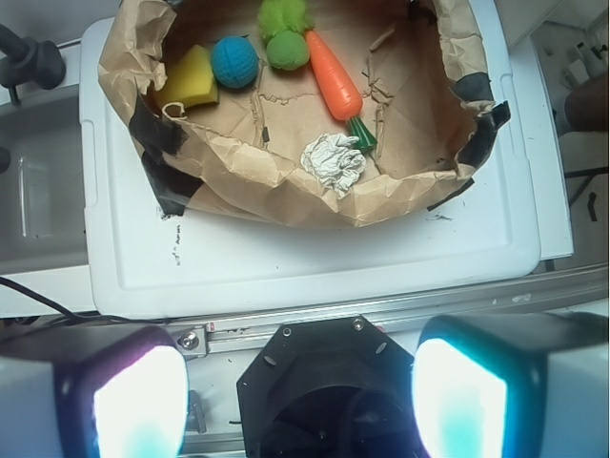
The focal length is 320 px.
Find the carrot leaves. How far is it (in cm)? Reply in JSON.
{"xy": [361, 135], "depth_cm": 26.7}
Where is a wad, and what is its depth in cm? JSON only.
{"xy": [335, 159], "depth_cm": 25.5}
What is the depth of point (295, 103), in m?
0.287
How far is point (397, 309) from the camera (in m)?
0.275
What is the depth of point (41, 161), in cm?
29.7
